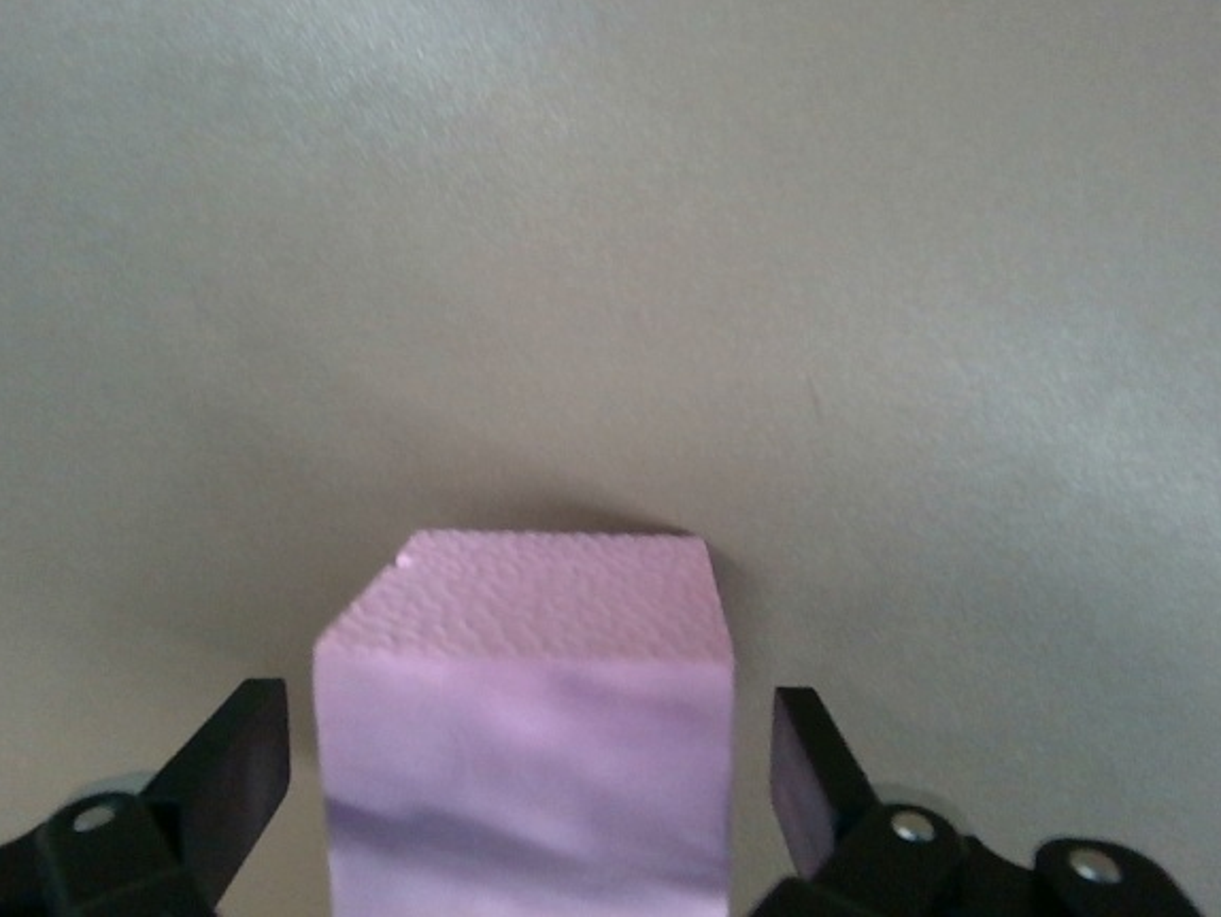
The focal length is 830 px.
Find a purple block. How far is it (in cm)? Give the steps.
Location: (526, 688)
Edges: (320, 724), (730, 724)
Size in the image = 730 - 320 = 410 px
True size: about 5.6 cm
Distance = focal length * true size / size in the image = 830 * 5.6 / 410 = 11.3 cm
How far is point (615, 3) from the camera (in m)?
0.153
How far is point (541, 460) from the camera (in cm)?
16.8
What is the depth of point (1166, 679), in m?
0.167
